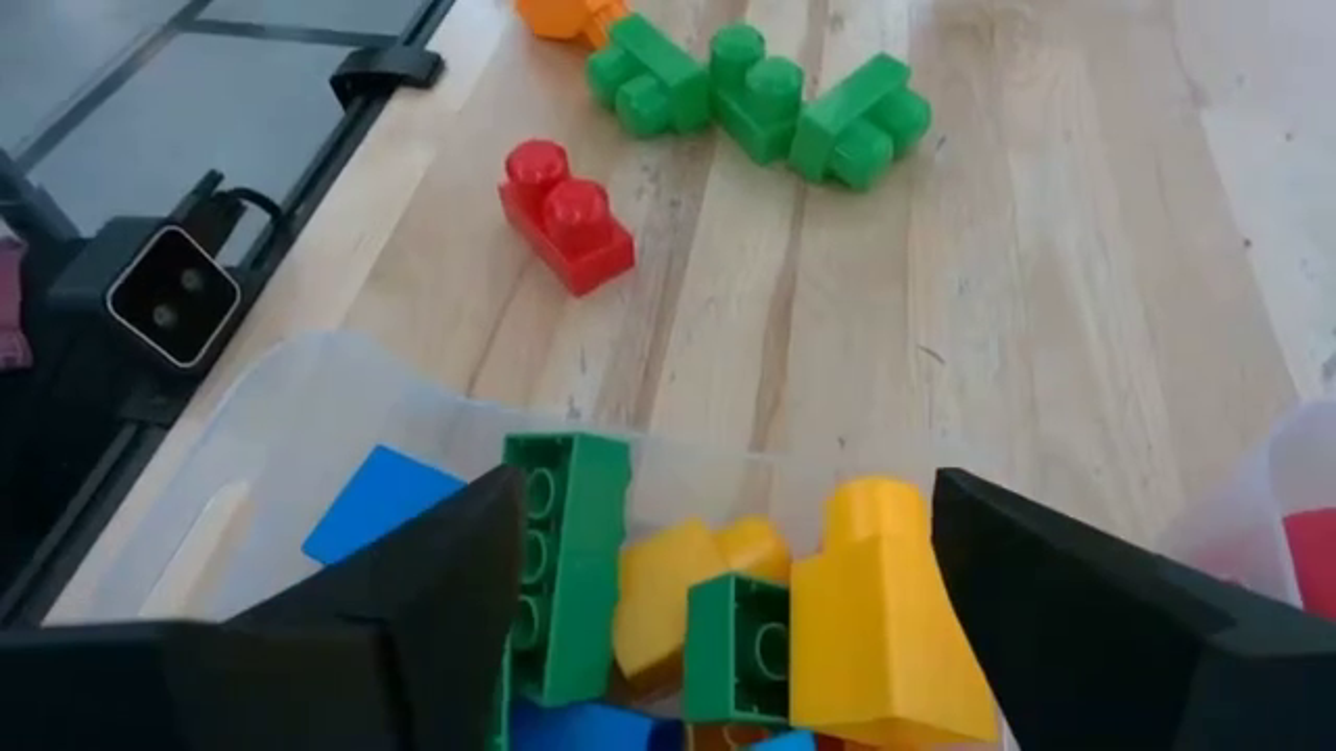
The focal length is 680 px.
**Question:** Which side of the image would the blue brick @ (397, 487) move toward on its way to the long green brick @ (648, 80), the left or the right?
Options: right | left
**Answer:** right

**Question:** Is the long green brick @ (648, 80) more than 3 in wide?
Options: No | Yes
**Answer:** No

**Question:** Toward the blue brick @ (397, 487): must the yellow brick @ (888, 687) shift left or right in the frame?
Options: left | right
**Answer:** left

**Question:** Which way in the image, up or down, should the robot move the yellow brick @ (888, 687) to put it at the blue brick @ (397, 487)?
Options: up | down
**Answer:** up

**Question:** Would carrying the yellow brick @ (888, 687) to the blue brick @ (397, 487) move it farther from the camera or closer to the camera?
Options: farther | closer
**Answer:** farther

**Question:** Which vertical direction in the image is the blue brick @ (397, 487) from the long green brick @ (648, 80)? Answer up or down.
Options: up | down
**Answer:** down

